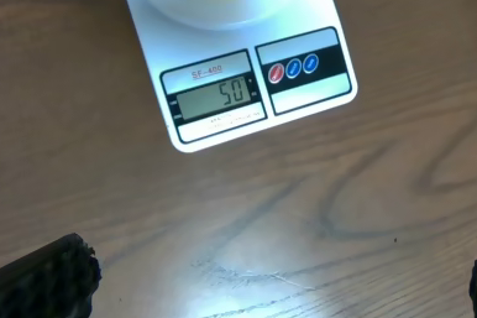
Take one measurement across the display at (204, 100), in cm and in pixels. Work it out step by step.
Actual size ≈ 5.1 cm
Endpoints: (180, 108), (247, 87)
Size in the image = sqrt((247 - 180)^2 + (108 - 87)^2) = 70 px
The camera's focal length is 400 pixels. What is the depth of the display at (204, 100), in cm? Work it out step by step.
Depth = focal length * actual size / size in the image = 400 * 5.1 / 70 = 29.1 cm
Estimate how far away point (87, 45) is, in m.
0.303
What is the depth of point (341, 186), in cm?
33.3
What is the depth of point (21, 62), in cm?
29.3
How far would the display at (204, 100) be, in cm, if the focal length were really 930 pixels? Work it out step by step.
Depth = focal length * actual size / size in the image = 930 * 5.1 / 70 = 67.8 cm
